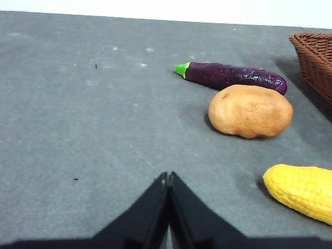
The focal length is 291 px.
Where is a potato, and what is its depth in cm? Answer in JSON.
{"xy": [250, 111], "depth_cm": 31.8}
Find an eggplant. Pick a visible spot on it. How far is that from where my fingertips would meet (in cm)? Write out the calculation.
Where the fingertips would meet: at (168, 181), depth ≈ 13.3 cm
Eggplant: at (231, 76), depth ≈ 42.1 cm
Ahead = object depth - fingertip depth = 42.1 - 13.3 = 28.8 cm
Right of the fingertips ≈ 9.1 cm
Down from the fingertips ≈ -9.4 cm
Straight-line distance = √(ahead² + right² + down²) = √(28.8² + 9.1² + (-9.4)²) = 31.6 cm
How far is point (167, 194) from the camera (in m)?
0.11
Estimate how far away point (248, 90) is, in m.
0.33
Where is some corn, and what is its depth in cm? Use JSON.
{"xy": [321, 197], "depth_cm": 23.7}
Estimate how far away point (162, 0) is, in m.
0.69
